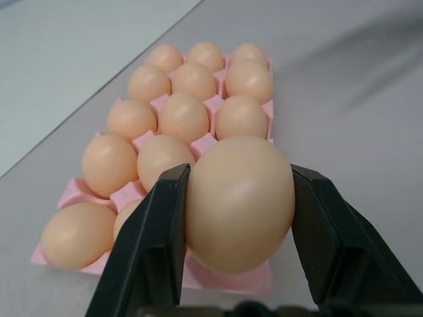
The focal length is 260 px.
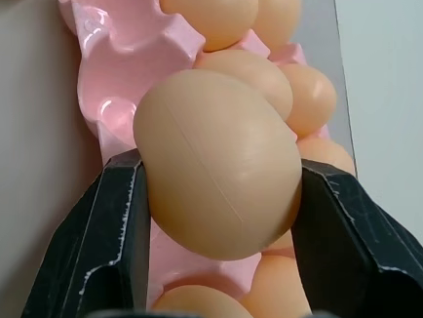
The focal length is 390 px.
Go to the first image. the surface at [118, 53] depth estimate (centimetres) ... 34.0
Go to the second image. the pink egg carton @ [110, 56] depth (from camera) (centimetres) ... 14.1
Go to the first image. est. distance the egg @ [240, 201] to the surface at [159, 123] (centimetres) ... 12.9
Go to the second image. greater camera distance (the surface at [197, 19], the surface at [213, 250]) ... surface at [197, 19]
